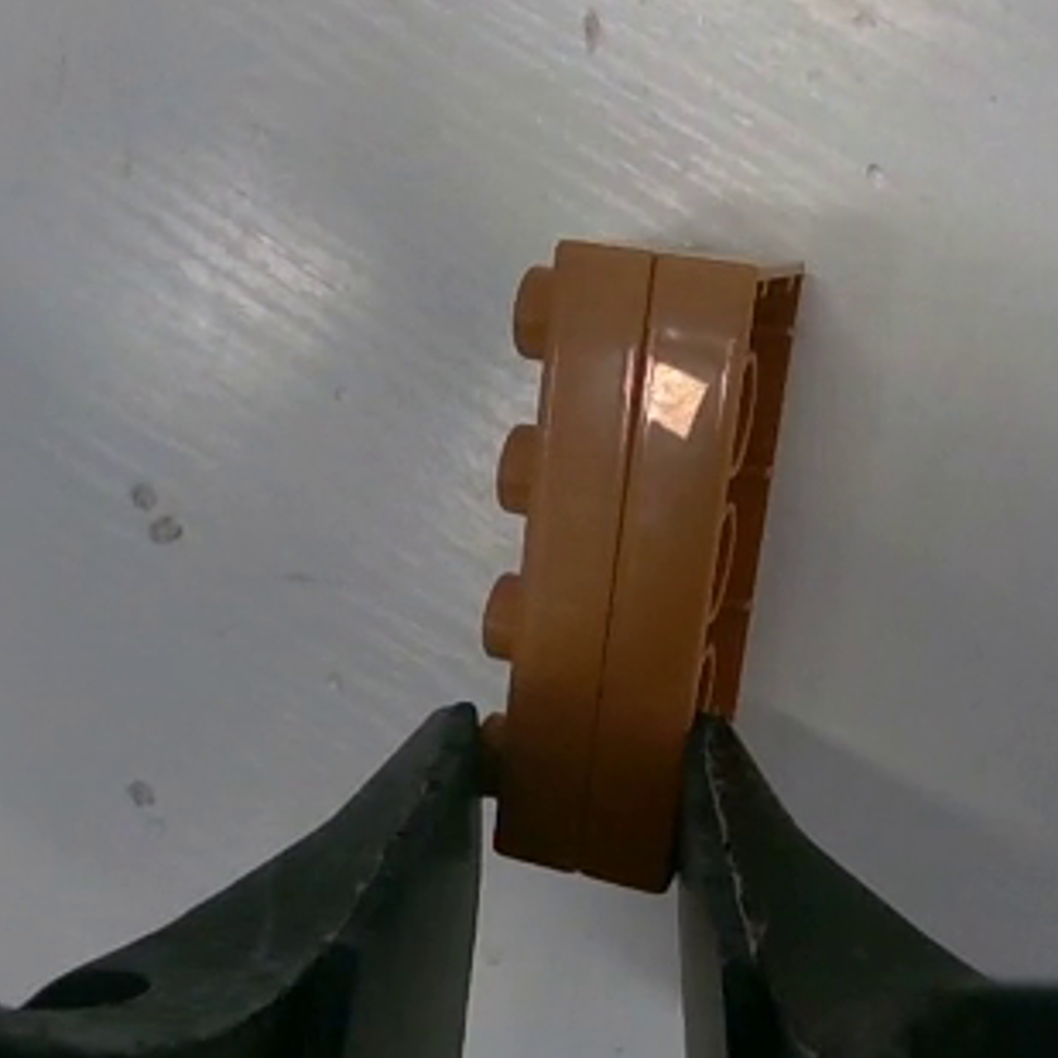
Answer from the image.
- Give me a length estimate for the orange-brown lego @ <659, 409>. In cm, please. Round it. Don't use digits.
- Six centimetres.
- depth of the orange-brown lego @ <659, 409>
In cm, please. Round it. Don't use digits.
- Thirteen centimetres.
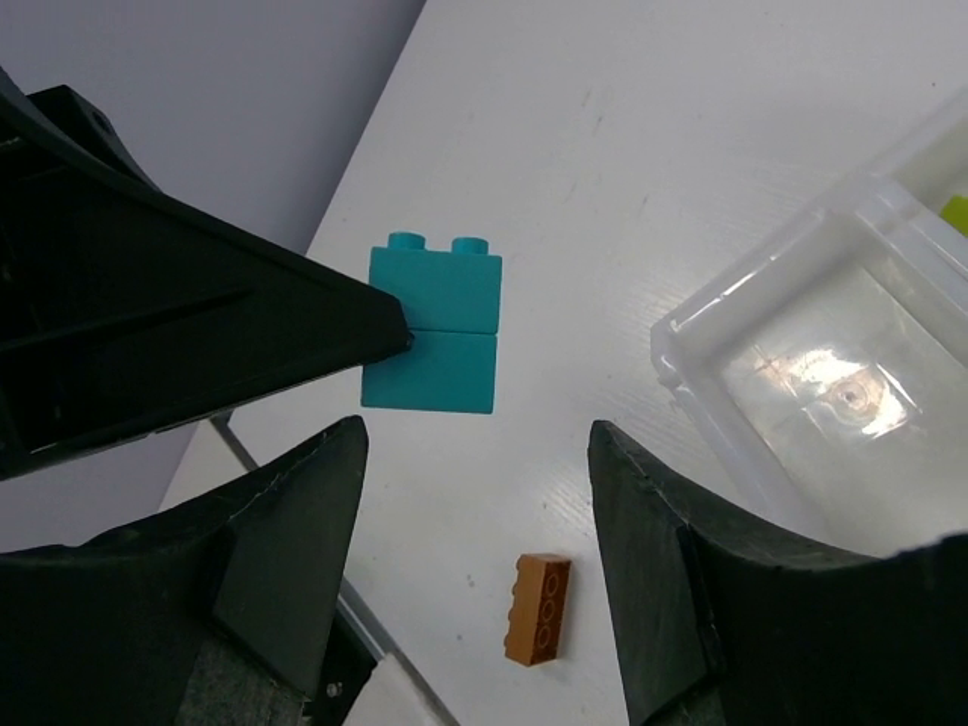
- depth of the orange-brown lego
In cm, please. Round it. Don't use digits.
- Thirty-seven centimetres.
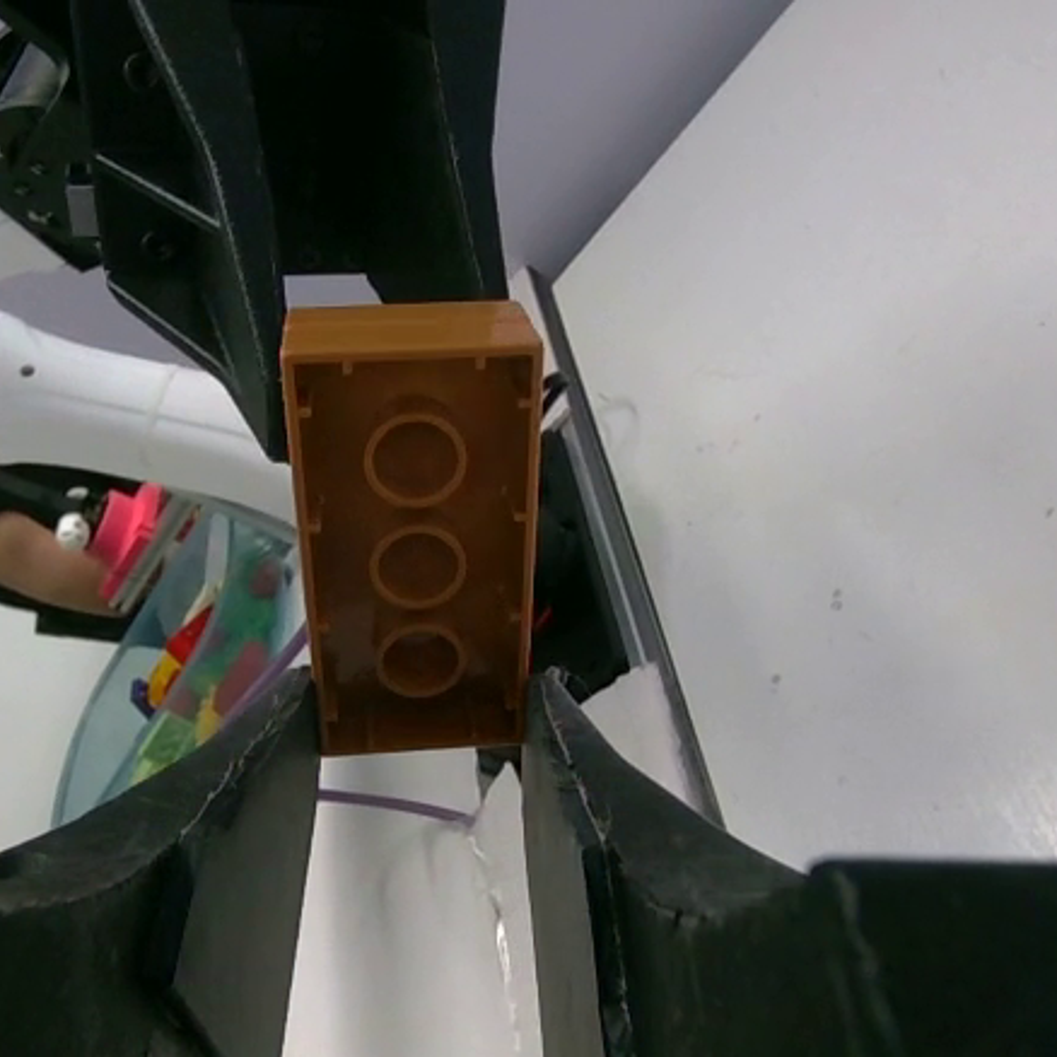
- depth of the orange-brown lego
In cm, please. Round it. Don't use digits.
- Twelve centimetres.
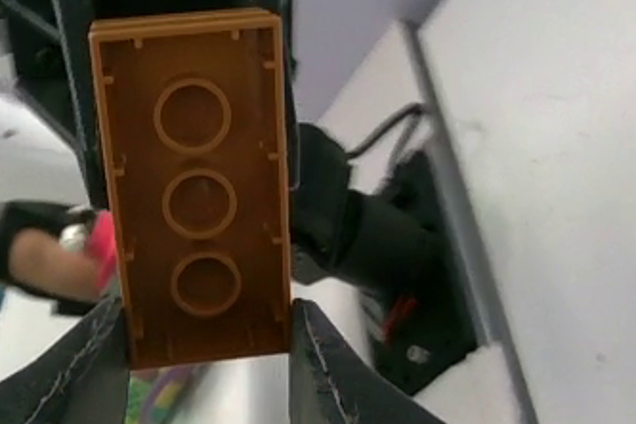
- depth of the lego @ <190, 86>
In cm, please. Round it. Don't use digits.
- Twelve centimetres.
